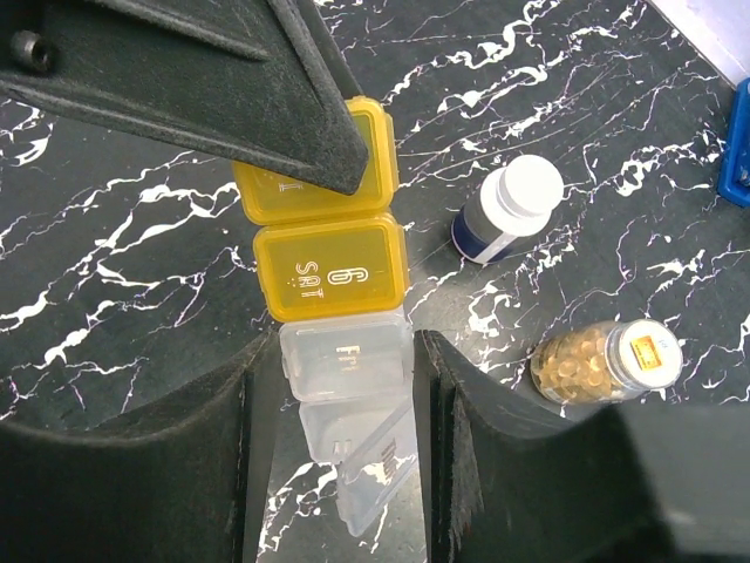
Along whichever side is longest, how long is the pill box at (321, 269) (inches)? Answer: Somewhere around 1.6 in.
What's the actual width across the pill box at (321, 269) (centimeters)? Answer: 2.7 cm
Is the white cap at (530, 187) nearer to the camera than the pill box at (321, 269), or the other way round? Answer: The pill box, it seems.
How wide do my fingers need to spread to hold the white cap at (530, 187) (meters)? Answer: Somewhere near 0.041 m.
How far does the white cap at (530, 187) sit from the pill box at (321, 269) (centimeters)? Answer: ~19.6 cm
